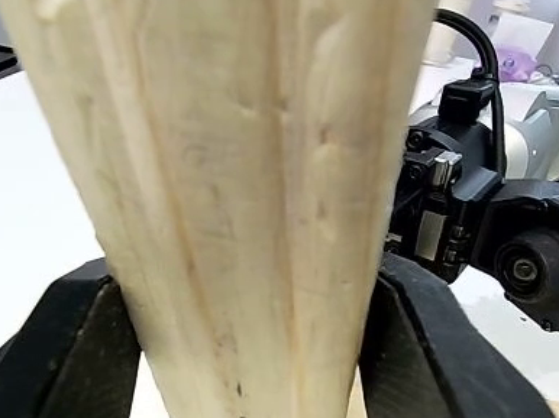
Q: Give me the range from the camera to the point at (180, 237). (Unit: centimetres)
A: 5.9
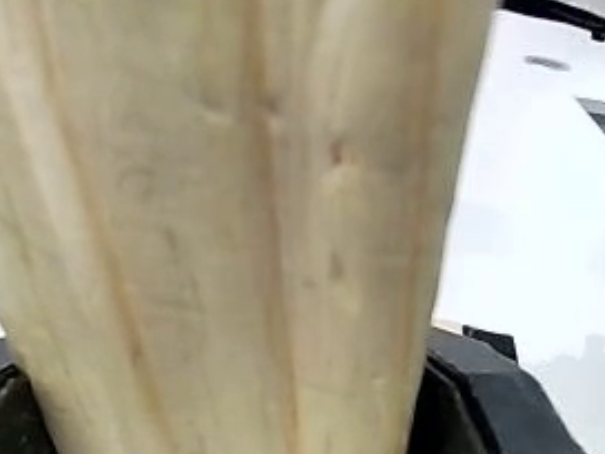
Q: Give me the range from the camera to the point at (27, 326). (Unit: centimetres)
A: 6.2
